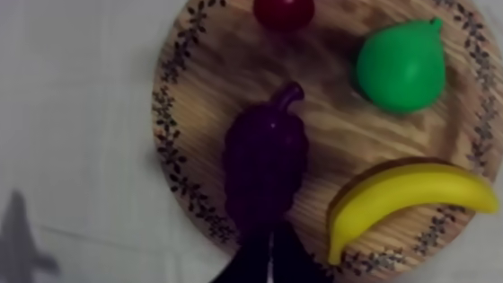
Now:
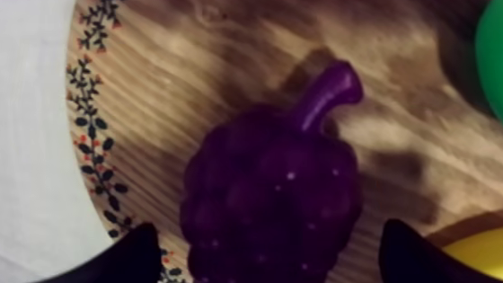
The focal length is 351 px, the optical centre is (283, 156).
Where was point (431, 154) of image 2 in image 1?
[349, 128]
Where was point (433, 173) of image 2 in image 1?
[352, 139]
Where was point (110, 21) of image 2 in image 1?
[181, 67]
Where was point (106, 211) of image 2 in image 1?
[171, 174]
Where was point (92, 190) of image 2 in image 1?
[164, 162]
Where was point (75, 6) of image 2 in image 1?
[159, 59]
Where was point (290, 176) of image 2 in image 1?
[273, 126]
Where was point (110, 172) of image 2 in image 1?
[176, 150]
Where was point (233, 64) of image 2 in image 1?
[245, 90]
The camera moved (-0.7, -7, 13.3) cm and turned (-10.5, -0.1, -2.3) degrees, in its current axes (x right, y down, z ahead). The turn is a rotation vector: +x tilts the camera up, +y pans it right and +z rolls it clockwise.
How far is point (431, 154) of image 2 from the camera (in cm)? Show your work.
In image 1: (349, 128)
Lens distortion: too large to triangulate
Estimated depth ~ 13.8 cm
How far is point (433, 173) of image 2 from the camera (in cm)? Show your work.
In image 1: (352, 139)
Lens distortion: too large to triangulate
Estimated depth ~ 14.0 cm
